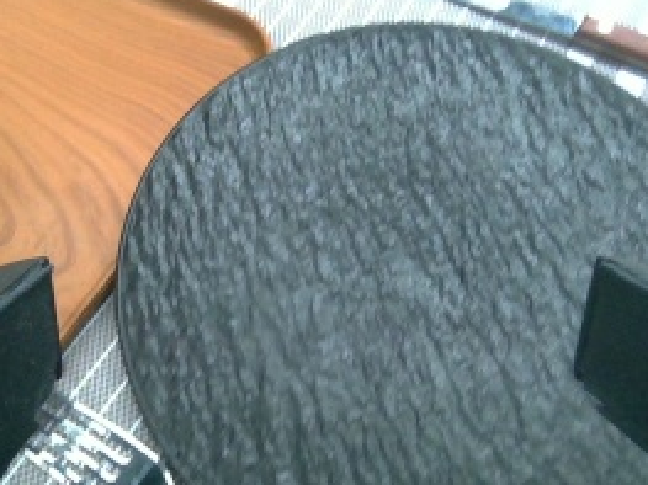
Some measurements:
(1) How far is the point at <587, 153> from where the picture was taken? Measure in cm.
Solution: about 20.9 centimetres
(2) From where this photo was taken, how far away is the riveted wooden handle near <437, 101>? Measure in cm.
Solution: No riveted wooden handle in view, so I can't say.
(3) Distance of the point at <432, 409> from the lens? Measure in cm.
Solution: about 17.1 centimetres
